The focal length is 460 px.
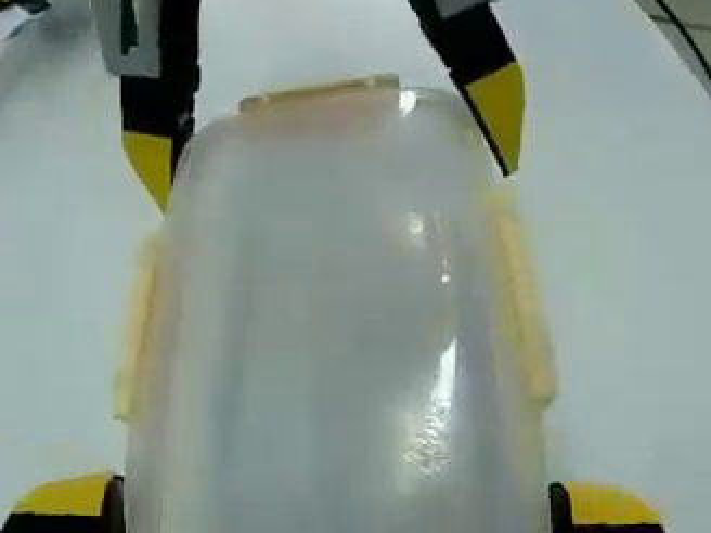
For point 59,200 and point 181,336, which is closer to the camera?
point 181,336

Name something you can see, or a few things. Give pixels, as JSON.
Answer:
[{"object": "clear plastic food container", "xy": [330, 386]}]

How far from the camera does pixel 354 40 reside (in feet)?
0.993

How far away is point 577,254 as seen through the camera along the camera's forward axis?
0.635ft

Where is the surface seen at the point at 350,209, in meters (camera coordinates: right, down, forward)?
(-0.002, -0.019, 0.153)

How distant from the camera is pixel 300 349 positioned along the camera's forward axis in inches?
5.34

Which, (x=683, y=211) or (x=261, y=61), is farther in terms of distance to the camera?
(x=261, y=61)

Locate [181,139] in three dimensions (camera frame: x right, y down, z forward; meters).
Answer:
(-0.062, -0.045, 0.151)

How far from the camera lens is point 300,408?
127 millimetres

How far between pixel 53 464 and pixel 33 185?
0.743 ft

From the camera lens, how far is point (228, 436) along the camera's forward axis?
124 millimetres

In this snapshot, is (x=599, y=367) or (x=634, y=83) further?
(x=634, y=83)

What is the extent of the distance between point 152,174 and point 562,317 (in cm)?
17.4

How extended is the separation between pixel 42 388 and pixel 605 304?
0.942ft

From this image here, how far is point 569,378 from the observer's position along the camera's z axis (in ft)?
0.550

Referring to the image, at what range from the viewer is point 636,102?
0.771 ft

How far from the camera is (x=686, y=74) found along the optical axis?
0.243 m

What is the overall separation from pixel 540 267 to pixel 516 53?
0.165 m
